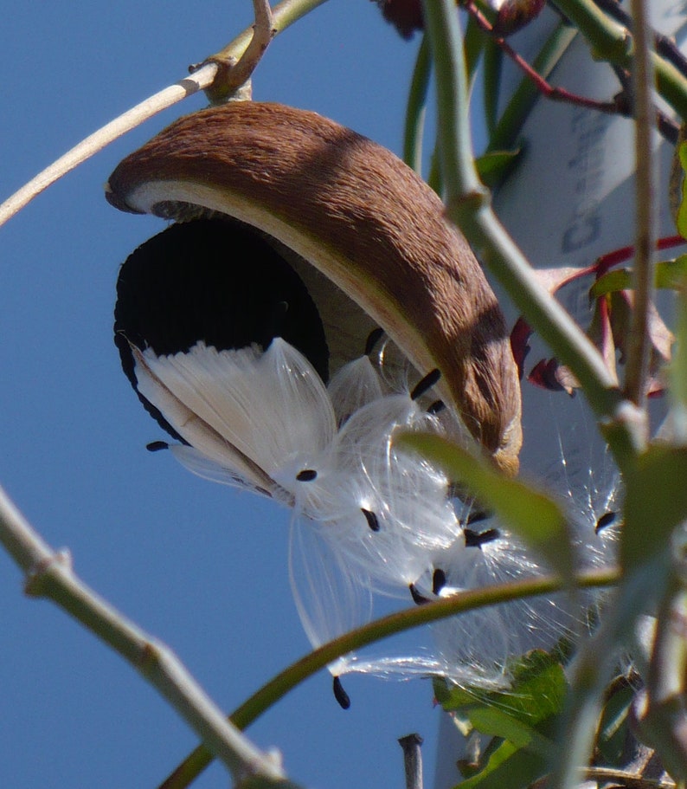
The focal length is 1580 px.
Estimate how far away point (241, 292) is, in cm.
33.8
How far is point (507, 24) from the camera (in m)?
0.440
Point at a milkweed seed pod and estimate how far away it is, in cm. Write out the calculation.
Position in the image: (314, 345)
Endpoints: (215, 111), (461, 674)
Apparent size = √((461 - 215)² + (674 - 111)²) = 614 px
Actual size ≈ 12.8 cm
Distance from the camera = focal length × actual size / apparent size = 1580 × 12.8 / 614 = 32.9 cm
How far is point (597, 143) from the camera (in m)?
0.431
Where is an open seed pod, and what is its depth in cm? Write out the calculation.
Position in the image: (342, 243)
Endpoints: (182, 119), (518, 385)
Apparent size = √((518 - 182)² + (385 - 119)²) = 429 px
Actual size ≈ 8.6 cm
Distance from the camera = focal length × actual size / apparent size = 1580 × 8.6 / 429 = 31.7 cm
